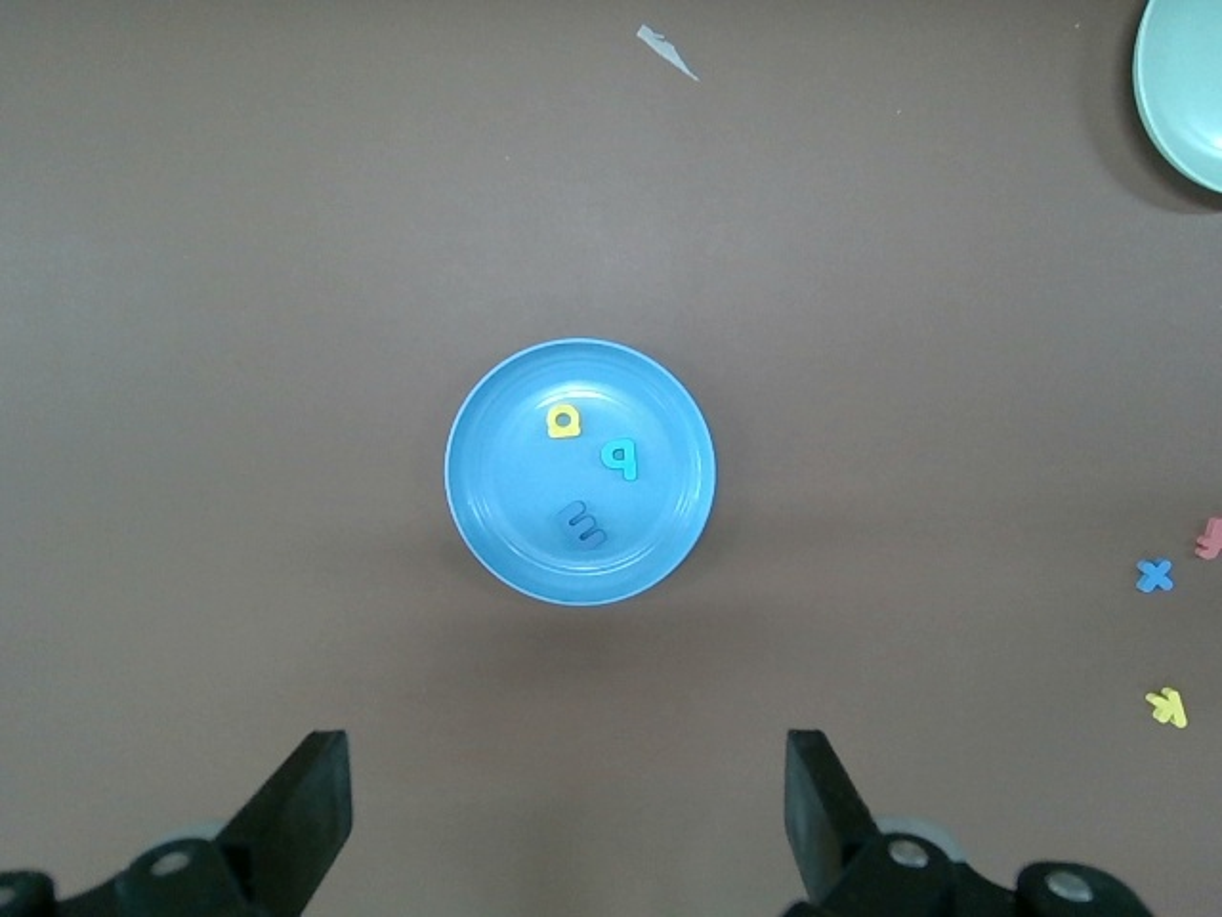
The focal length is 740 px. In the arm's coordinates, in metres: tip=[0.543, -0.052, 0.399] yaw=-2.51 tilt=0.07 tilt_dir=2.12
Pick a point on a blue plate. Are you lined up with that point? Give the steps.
Blue plate: at (579, 453)
Going straight down, the gripper lands at: (607, 464)
Offset right in the picture ≈ -0.021 m
Offset up in the picture ≈ 0.008 m
Picture right, in the arm's axes = (cos(yaw), sin(yaw)) = (cos(-2.51), sin(-2.51)) = (-0.807, -0.590)
Picture up, in the arm's axes = (-sin(yaw), cos(yaw)) = (0.590, -0.807)
Move = offset right × picture right + offset up × picture up = -0.021 × (-0.807, -0.590) + 0.008 × (0.590, -0.807) = (0.022, 0.006) m
Target = tip + move = (0.543, -0.052) + (0.022, 0.006) = (0.565, -0.046) m
Distance to move = √(0.022² + 0.006²) = 0.023 m
Lined up (within 0.02 m)? 0.023 ≥ 0.02, so no
